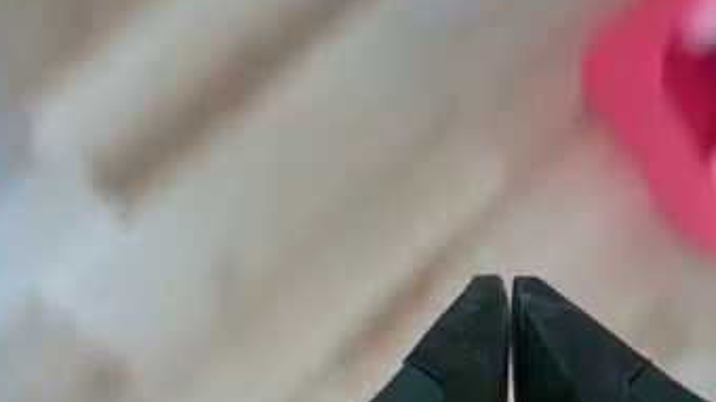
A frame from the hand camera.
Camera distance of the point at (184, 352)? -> 26.1 cm
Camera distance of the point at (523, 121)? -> 26.9 cm
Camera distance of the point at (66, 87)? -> 23.8 cm
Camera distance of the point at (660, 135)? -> 24.2 cm
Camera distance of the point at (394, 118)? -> 25.9 cm
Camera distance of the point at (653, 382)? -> 6.6 cm
